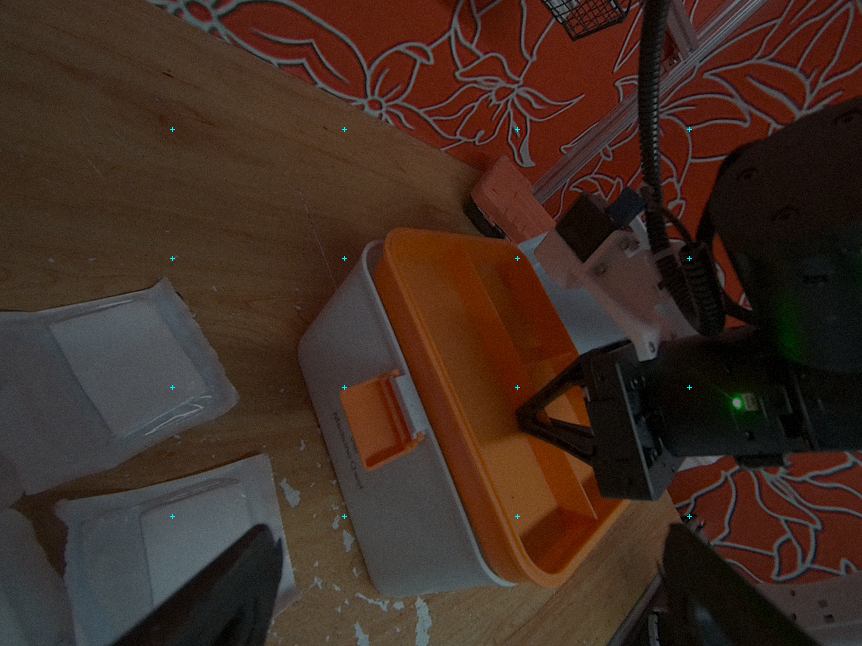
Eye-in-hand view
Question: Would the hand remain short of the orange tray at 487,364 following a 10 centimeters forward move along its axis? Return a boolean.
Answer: True

